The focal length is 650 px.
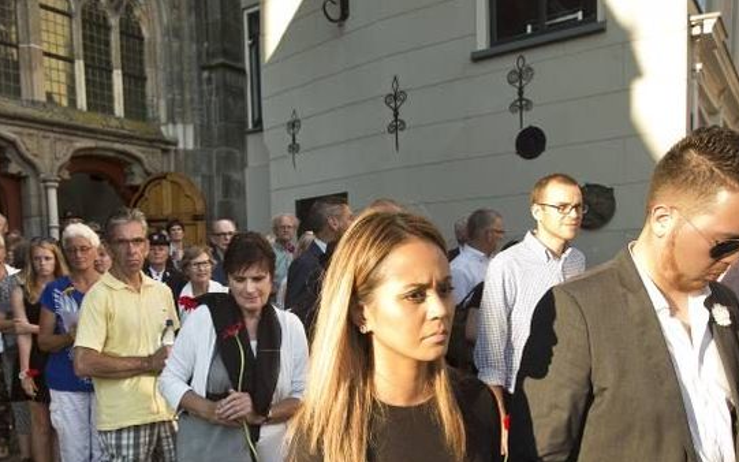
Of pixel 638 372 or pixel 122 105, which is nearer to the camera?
pixel 638 372

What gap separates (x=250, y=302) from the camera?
2637mm

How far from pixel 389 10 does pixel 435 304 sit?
717cm

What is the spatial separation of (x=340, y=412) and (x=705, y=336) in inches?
37.9

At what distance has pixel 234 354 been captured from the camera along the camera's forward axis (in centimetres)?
251

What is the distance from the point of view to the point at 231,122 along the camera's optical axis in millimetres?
15587

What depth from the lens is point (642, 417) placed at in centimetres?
150

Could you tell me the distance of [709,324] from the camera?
1.67 meters

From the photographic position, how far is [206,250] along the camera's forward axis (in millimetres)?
4754

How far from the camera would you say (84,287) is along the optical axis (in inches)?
169

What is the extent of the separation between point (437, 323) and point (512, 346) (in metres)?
2.14

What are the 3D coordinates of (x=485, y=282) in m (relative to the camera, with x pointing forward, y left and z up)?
(3.61, -0.64, -0.29)

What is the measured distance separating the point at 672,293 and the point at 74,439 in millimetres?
3751

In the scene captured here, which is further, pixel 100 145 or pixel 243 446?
pixel 100 145

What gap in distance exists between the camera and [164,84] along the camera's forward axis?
15.1 meters

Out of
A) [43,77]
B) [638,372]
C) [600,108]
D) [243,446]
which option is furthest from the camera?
[43,77]

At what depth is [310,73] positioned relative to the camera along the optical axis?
9107mm

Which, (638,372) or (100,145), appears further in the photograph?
(100,145)

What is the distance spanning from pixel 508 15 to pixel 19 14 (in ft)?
32.4

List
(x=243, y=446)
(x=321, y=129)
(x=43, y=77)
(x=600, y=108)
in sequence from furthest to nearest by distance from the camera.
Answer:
1. (x=43, y=77)
2. (x=321, y=129)
3. (x=600, y=108)
4. (x=243, y=446)

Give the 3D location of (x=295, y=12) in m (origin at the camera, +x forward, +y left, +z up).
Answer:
(9.25, 1.02, 2.94)

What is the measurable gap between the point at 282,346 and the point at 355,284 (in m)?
1.19

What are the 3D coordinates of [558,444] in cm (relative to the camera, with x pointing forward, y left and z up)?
(152, -45, -52)
